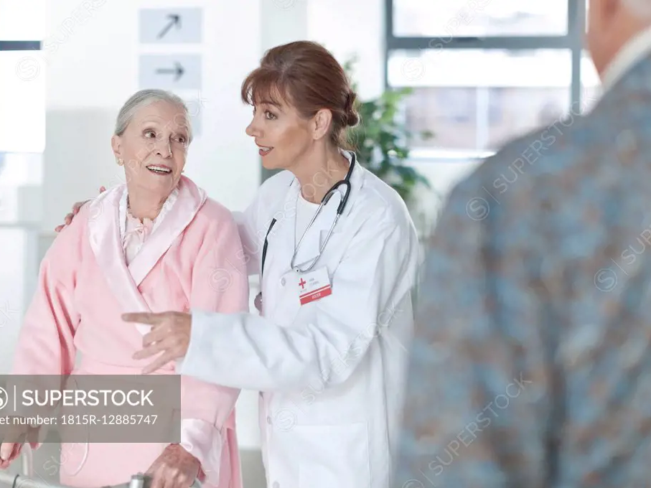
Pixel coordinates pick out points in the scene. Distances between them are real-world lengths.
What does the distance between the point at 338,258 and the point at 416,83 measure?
127 inches

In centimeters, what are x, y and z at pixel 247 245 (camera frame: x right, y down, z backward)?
(-20, 0, -207)

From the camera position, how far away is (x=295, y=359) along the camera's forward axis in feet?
5.06

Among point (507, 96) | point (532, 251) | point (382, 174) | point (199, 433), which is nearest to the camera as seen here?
point (532, 251)

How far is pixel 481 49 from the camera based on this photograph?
469 centimetres

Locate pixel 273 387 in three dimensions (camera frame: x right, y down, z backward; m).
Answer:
(-0.10, 0.28, -1.54)

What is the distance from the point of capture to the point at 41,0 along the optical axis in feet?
11.4

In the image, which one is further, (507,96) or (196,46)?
(507,96)

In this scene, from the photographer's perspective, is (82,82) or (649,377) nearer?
(649,377)

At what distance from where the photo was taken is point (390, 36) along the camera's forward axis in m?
4.65

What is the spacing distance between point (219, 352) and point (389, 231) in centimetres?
44

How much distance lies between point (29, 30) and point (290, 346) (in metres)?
2.52

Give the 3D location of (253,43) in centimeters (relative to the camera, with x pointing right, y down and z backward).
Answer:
(-30, -84, -335)

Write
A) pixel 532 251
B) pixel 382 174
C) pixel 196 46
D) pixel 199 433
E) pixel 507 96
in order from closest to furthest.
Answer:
pixel 532 251 < pixel 199 433 < pixel 196 46 < pixel 382 174 < pixel 507 96

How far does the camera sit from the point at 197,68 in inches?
133

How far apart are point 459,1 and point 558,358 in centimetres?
454

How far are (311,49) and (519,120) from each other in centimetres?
310

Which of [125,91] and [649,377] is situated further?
[125,91]

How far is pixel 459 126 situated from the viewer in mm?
4734

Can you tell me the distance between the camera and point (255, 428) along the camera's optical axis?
357cm

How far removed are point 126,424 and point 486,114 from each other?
3.50m

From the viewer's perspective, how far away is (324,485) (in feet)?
5.61

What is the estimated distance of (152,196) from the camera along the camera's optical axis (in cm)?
186
